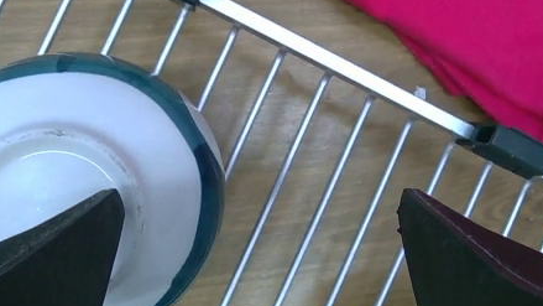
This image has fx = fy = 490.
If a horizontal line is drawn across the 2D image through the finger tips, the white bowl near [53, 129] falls above it.
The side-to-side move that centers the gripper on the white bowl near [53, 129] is 6 cm left.
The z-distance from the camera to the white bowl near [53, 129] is 15 cm.
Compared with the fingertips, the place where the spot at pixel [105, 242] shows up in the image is lower.
